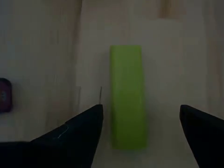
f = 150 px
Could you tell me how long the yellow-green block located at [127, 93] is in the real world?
around 73 millimetres
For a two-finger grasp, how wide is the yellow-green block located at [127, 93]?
around 23 millimetres
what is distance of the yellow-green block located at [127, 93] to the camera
around 106 millimetres
